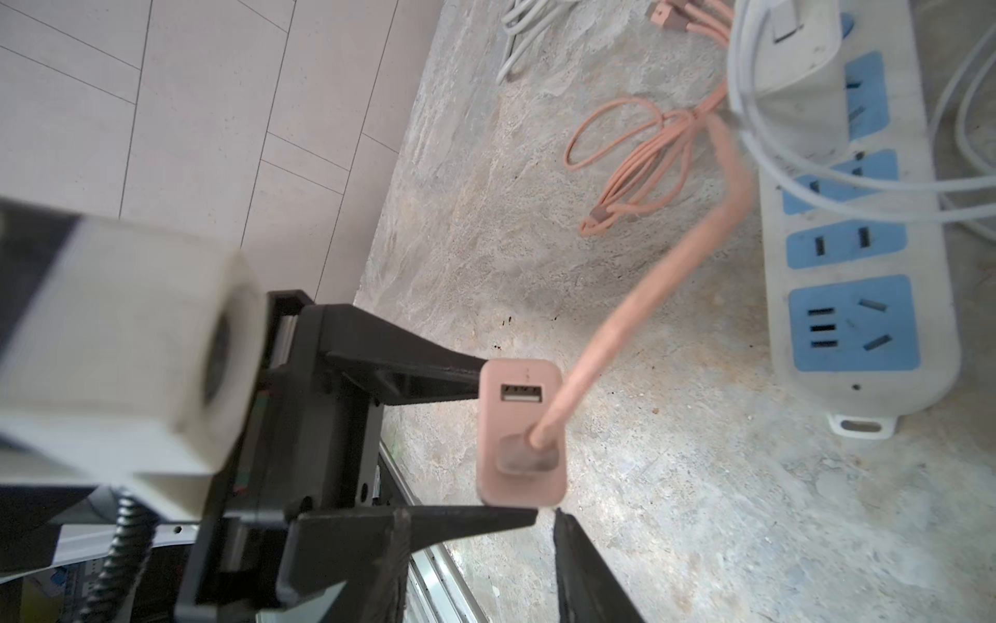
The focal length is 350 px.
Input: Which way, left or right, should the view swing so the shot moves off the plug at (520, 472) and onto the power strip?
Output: right
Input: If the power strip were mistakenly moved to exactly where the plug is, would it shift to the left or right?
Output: left
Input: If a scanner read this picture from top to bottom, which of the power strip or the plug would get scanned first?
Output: the power strip
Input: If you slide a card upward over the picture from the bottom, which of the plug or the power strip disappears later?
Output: the power strip
